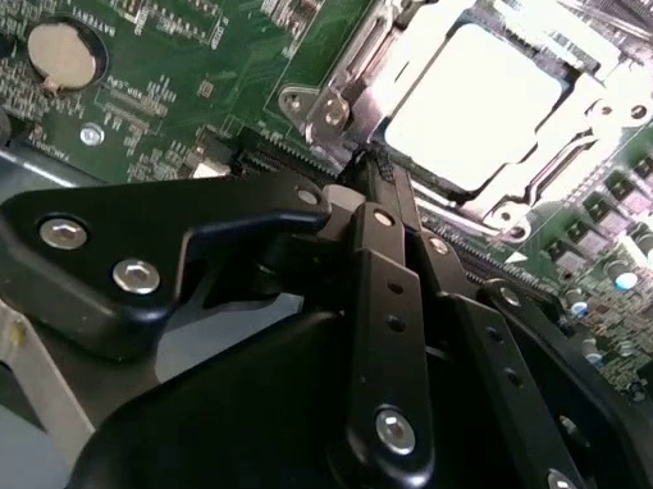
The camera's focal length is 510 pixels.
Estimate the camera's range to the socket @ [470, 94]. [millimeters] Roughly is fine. Roughly 148 mm.
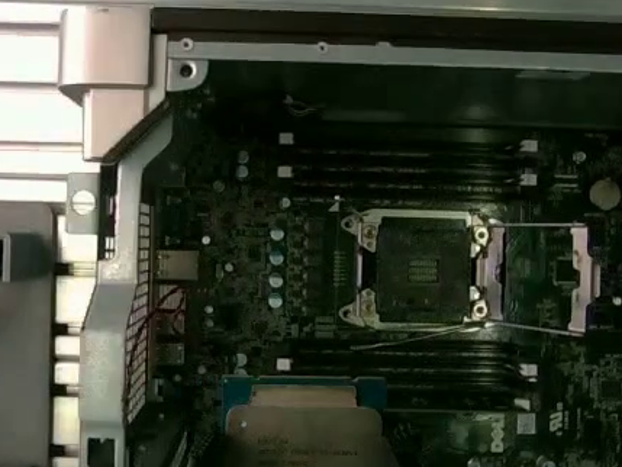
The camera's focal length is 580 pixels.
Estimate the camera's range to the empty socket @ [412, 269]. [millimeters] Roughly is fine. Roughly 364 mm.
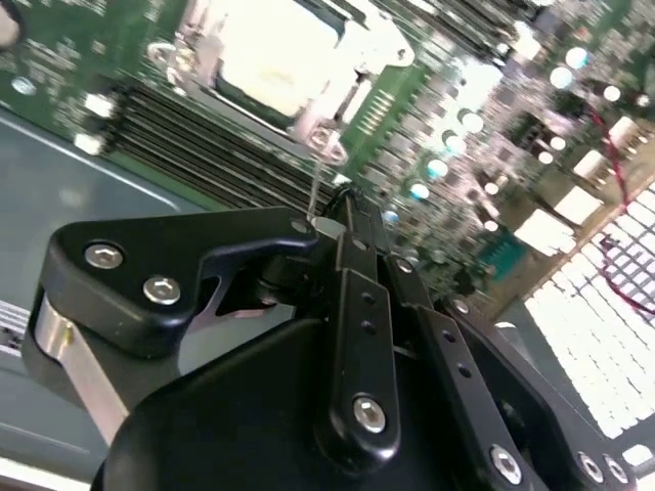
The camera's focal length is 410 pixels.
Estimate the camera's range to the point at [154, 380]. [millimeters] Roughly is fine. Roughly 70 mm.
